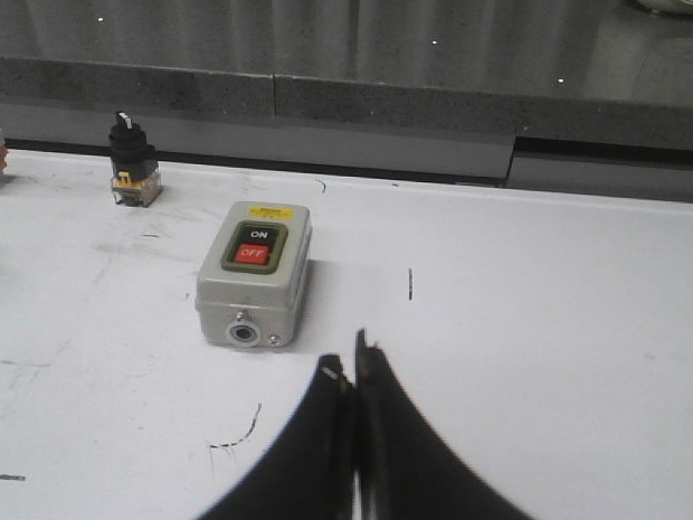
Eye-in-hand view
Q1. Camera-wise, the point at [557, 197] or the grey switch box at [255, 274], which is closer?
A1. grey switch box at [255, 274]

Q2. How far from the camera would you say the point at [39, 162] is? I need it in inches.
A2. 20.9

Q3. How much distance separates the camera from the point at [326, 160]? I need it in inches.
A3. 21.4

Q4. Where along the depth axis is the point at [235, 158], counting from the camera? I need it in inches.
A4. 21.7

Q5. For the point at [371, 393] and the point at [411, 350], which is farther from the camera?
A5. point at [411, 350]

